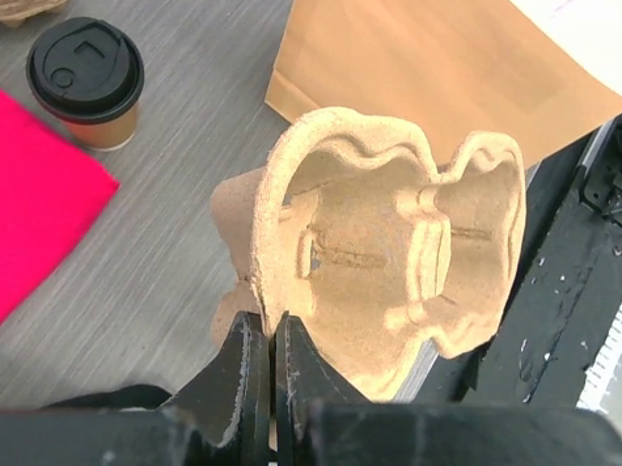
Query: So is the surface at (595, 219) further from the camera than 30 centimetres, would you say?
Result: yes
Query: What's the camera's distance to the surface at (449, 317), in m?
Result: 0.242 metres
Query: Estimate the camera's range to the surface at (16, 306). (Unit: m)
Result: 0.424 metres
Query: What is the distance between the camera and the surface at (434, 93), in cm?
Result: 37.2 centimetres
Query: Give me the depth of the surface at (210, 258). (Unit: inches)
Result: 18.8 inches
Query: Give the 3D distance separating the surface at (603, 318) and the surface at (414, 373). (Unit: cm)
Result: 22.1 centimetres
